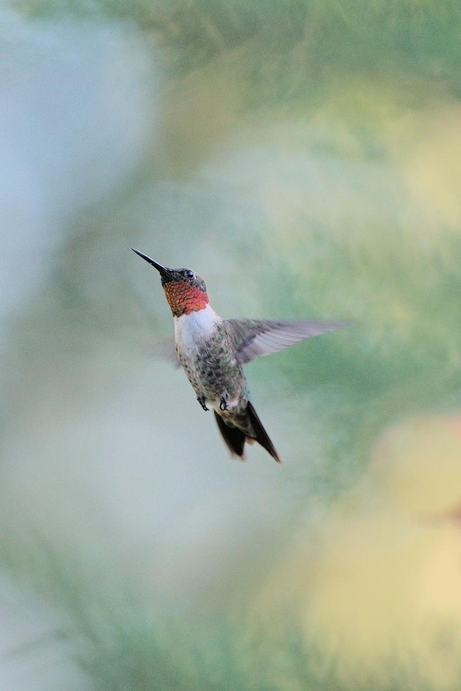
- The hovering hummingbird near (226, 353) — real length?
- about 8.5 cm
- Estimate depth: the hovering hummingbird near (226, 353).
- about 39.8 cm
